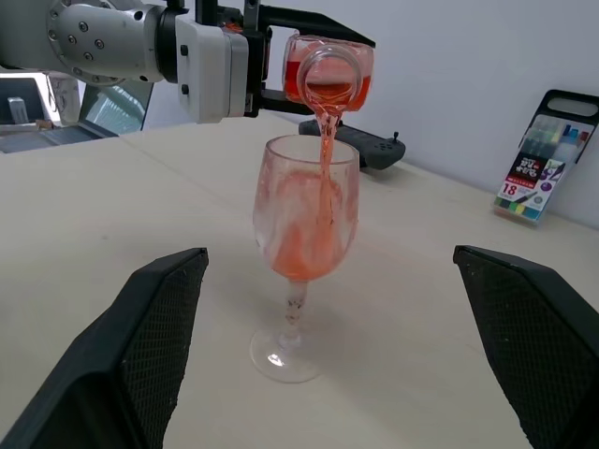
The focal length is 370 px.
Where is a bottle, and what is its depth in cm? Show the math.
Location: (328, 72)
Edges: (283, 67), (370, 81)
Size in pixels = √((370 - 283)² + (81 - 67)²) = 88 px
True size ≈ 5.4 cm
Distance = focal length · true size / size in pixels = 370 · 5.4 / 88 = 22.7 cm
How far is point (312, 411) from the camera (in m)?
0.252
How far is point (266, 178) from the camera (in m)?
0.221
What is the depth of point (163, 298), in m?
0.073
